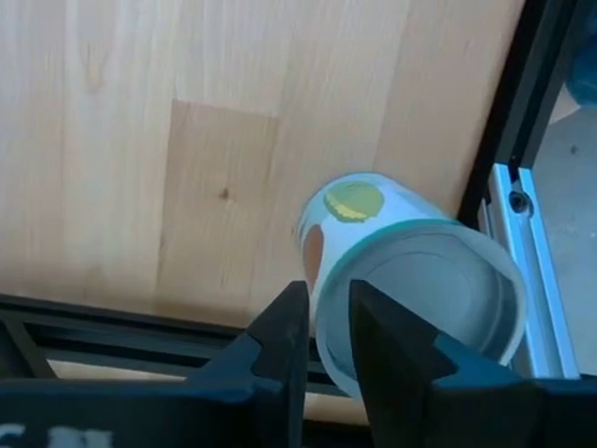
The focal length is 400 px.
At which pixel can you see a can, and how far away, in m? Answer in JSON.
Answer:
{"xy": [407, 293], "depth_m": 0.131}

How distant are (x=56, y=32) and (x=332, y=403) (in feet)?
0.776

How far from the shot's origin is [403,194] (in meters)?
0.158

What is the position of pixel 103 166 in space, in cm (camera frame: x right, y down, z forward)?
(-9.2, -2.7, 18.8)

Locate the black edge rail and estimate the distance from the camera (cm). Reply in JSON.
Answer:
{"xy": [519, 75], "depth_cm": 19.1}

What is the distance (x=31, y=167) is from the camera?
0.605 feet

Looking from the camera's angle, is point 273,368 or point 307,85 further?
point 307,85

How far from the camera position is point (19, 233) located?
194 mm

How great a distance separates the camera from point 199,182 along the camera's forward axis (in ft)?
0.638

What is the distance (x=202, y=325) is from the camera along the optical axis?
0.709ft

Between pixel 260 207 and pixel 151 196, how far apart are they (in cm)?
5.4

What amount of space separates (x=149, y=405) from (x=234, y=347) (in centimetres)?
3.3

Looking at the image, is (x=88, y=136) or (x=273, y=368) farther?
(x=88, y=136)

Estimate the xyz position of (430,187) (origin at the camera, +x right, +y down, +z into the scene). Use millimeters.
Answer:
(67, -19, 208)

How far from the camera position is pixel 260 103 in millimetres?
186

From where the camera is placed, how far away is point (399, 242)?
0.126m

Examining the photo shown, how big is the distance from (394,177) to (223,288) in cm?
10.6

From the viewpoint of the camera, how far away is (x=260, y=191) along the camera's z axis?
7.83 inches

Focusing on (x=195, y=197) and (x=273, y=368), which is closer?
(x=273, y=368)
